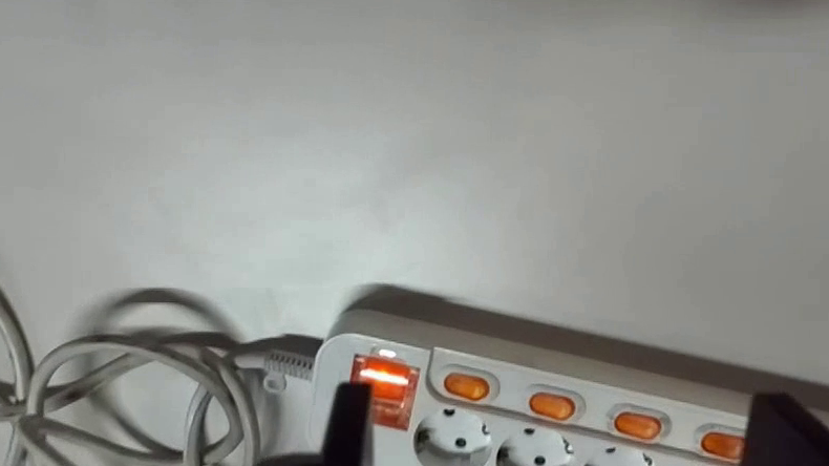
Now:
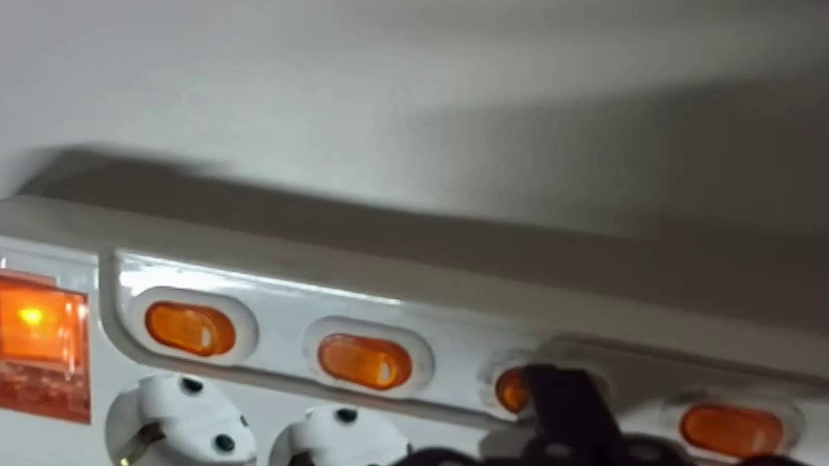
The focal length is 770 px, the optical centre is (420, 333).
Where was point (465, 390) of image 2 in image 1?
[598, 421]
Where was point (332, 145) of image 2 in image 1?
[530, 294]
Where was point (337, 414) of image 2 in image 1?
[525, 430]
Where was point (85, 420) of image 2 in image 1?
[404, 428]
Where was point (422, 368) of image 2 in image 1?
[579, 410]
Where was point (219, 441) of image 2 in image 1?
[458, 441]
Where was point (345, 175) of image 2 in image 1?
[535, 309]
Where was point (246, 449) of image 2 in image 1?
[473, 446]
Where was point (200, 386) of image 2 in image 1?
[453, 413]
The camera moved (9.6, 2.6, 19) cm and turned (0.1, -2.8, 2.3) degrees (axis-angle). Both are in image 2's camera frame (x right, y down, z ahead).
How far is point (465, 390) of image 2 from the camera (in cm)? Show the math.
Same point in image 1: (598, 421)
Lens distortion: small
With the camera's turn undone = (598, 421) rotated by (-0.1, 2.8, -2.3) degrees = (642, 415)
Shift in x = 642 − 465 = 177 px
Pixels from centre = 642 − 420 = 222 px
Depth = (focal length × move right − pixels from centre × move ahead) ÷ shift = (770 × 9.6 − 222 × 19) ÷ 177 = (7392 − 4218) ÷ 177 = 3174 ÷ 177 = 17.9 cm
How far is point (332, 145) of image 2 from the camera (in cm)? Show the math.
Same point in image 1: (530, 294)
Lens distortion: small
With the camera's turn undone = (530, 294) rotated by (-0.1, 2.8, -2.3) degrees = (567, 290)
Shift in x = 567 − 332 = 235 px
Pixels from centre = 567 − 420 = 147 px
Depth = (focal length × move right − pixels from centre × move ahead) ÷ shift = (770 × 9.6 − 147 × 19) ÷ 235 = (7392 − 2793) ÷ 235 = 4599 ÷ 235 = 19.6 cm
